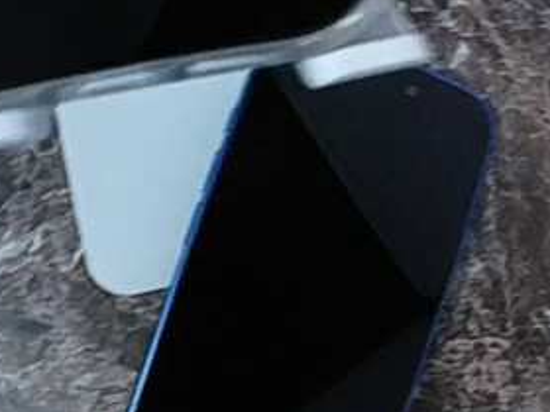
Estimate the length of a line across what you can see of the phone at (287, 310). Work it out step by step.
Actual size ~ 7.1 cm
Opposite edges: (180, 274), (425, 358)
Apparent size = sqrt((425 - 180)**2 + (358 - 274)**2) = 259 px
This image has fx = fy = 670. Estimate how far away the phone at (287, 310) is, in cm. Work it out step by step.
Depth = focal length * actual size / apparent size = 670 * 7.1 / 259 = 18.4 cm
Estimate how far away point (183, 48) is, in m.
0.081
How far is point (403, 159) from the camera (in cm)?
18.0
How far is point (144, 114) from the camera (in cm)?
17.6
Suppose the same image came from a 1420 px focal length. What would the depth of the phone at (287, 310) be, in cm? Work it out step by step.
Depth = focal length * actual size / apparent size = 1420 * 7.1 / 259 = 38.9 cm
